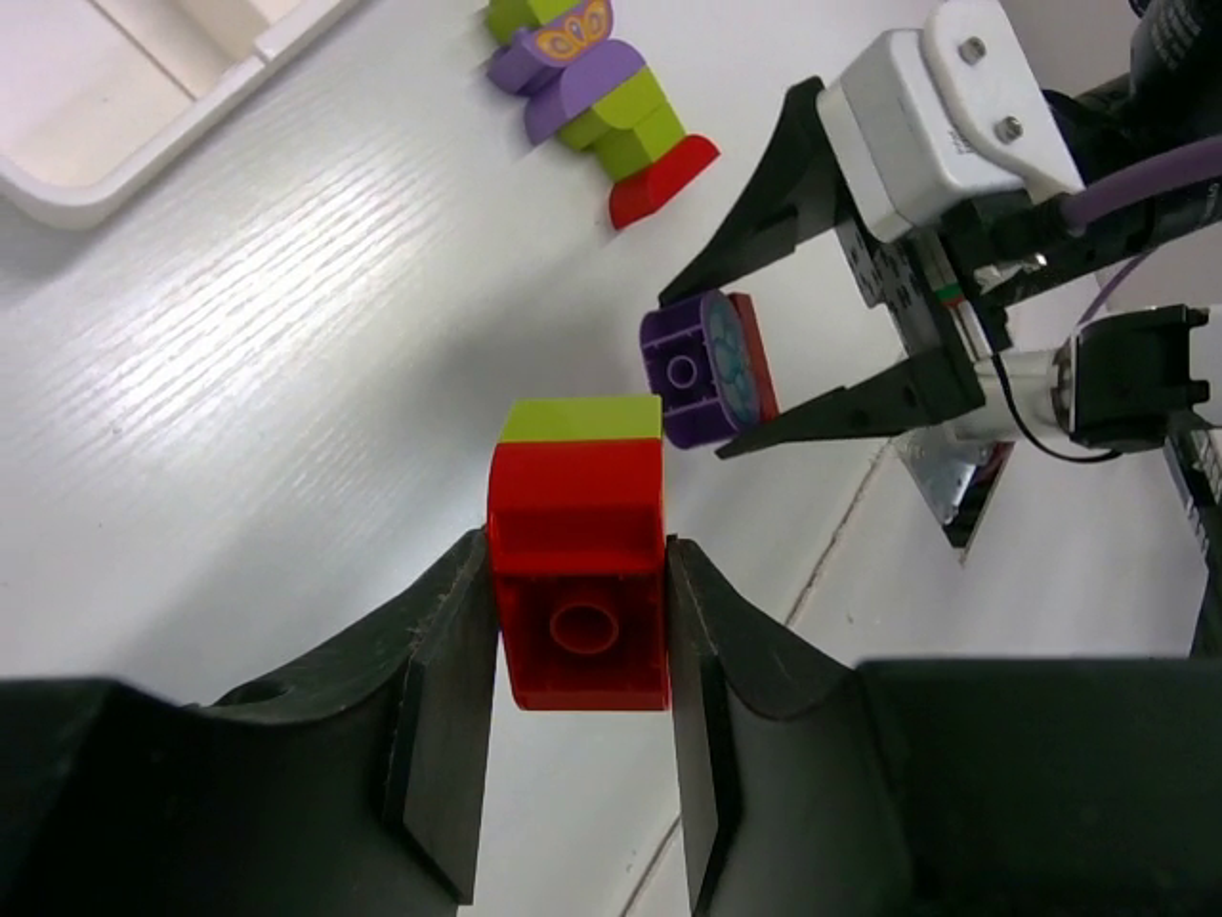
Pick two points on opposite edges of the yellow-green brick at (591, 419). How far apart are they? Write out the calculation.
Physical size ≈ 3.1 cm
Opposite edges: (506, 422), (660, 417)
Size in the image = √((660 − 506)² + (422 − 417)²) = 154 px
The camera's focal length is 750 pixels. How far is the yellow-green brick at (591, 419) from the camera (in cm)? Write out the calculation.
Depth = focal length × physical size ÷ size in the image = 750 × 3.1 ÷ 154 = 15.1 cm
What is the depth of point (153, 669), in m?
0.253
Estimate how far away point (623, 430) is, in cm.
14.3
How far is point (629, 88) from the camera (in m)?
0.357
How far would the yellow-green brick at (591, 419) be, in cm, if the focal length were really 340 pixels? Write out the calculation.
Depth = focal length × physical size ÷ size in the image = 340 × 3.1 ÷ 154 = 6.8 cm
